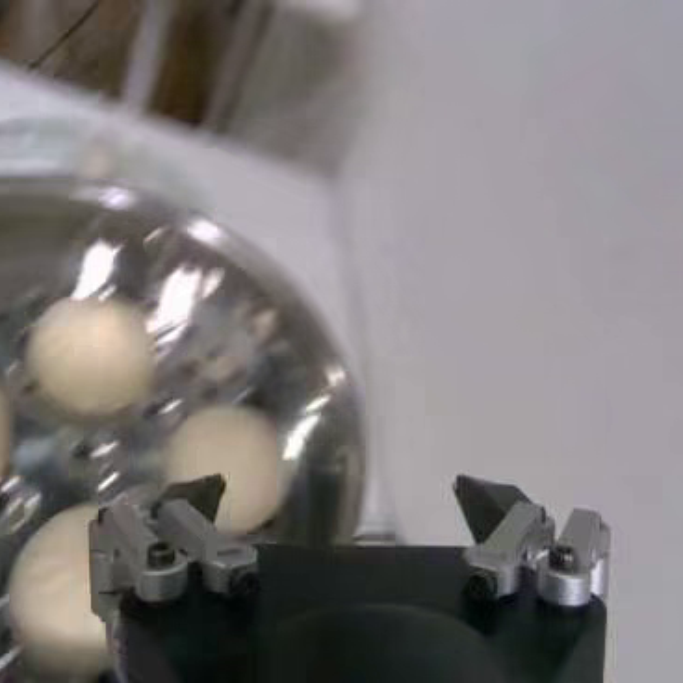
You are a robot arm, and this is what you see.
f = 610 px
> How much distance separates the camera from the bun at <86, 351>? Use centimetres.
35 cm.
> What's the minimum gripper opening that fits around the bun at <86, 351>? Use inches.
3 in.
